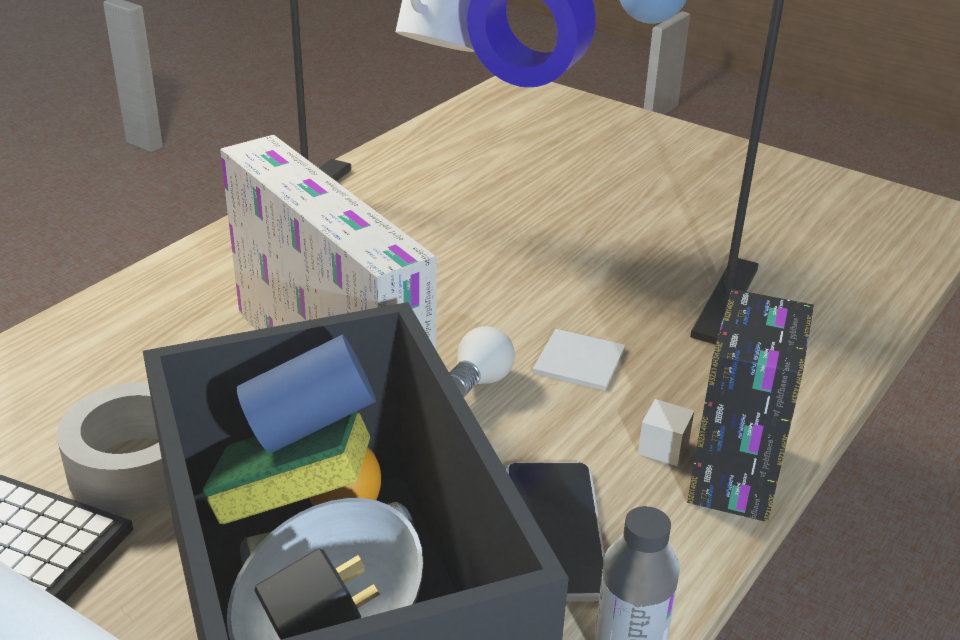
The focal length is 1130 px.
(1) In this picture, how far from the camera is the tile near (579, 359) in mm?
Solution: 1093 mm
(2) What's the range from the camera to the cylinder near (305, 394) in mm?
Solution: 770 mm
(3) Can you estimate how far the tile near (579, 359) is from the cube near (665, 432) in mm?
Solution: 155 mm
(4) Out of the spot at pixel (293, 587) and the spot at pixel (294, 253), which is closer in?
Solution: The spot at pixel (293, 587)
(5) Say the depth of the cube near (665, 432). I need it in mm.
Solution: 963 mm
(6) i need the depth for the spot at pixel (514, 67)
I need it in mm.
Solution: 1102 mm
(7) What's the camera's distance to the spot at pixel (569, 266) in mm?
Solution: 1245 mm
